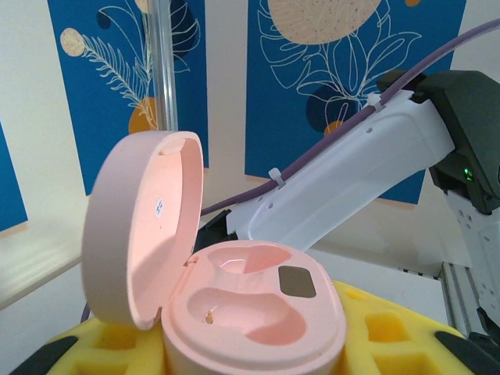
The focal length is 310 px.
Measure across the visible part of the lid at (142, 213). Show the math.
Real size ≈ 3.9 cm
Edges: (123, 323), (158, 131)
Size in the image = √((158 - 123)² + (323 - 131)²) = 195 px
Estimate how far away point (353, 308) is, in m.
0.072
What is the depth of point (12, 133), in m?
0.517
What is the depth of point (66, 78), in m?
0.585
